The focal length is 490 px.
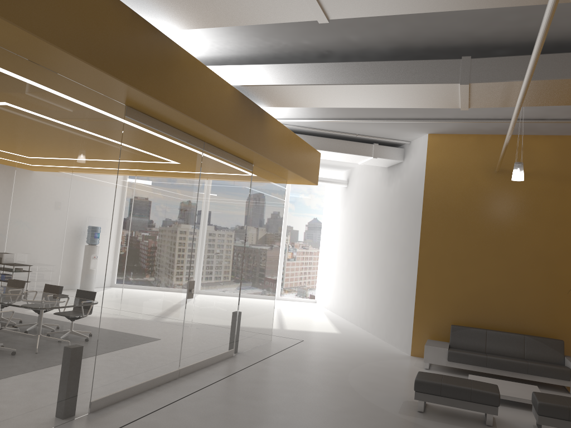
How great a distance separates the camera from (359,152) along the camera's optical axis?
36.3 feet

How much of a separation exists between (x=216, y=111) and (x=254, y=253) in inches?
132

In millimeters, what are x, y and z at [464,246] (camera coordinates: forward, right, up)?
(9687, 3501, -639)

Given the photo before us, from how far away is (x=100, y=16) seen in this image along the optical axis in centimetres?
422

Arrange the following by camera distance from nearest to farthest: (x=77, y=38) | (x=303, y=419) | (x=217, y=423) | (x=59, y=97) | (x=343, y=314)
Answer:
(x=77, y=38) → (x=59, y=97) → (x=217, y=423) → (x=303, y=419) → (x=343, y=314)

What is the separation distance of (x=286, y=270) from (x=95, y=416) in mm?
12721

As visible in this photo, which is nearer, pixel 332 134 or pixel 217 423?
pixel 217 423

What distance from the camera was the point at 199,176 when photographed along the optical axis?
273 inches

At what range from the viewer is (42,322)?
4.49 metres

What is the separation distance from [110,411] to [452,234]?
707cm

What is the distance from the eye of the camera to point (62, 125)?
4551 mm

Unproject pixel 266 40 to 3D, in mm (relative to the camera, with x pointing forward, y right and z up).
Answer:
(6289, -245, 2202)

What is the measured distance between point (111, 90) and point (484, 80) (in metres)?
4.09

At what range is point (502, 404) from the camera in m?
7.00

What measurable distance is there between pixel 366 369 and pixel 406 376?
0.67m

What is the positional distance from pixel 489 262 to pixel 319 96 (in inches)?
200

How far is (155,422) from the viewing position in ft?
16.7

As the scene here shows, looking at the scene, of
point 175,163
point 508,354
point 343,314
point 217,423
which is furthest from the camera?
point 343,314

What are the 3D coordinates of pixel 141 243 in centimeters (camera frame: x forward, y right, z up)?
(579, -169, -34)

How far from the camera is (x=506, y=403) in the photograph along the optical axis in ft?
23.2

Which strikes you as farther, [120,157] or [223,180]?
[223,180]

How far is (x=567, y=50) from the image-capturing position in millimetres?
5727

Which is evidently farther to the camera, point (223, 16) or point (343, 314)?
point (343, 314)
